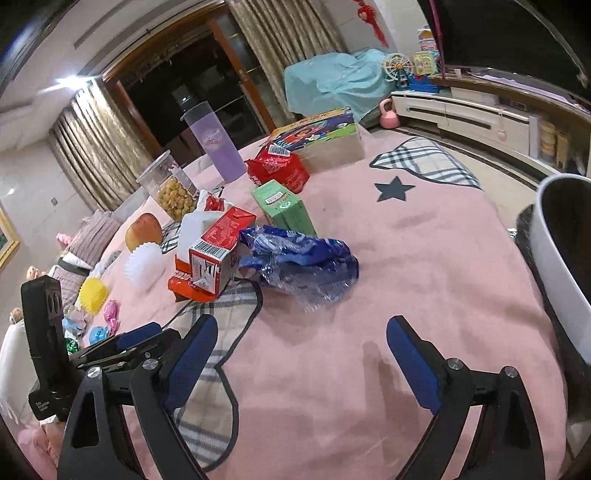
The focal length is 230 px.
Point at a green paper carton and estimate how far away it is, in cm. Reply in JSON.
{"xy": [282, 207], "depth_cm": 20.3}
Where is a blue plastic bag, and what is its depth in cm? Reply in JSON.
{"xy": [317, 270], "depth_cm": 15.1}
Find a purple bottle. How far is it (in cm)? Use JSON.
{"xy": [208, 129], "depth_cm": 39.8}
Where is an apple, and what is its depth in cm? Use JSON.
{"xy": [146, 229], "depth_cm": 38.6}
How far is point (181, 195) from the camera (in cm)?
44.1
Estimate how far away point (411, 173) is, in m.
0.23
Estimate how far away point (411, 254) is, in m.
0.16
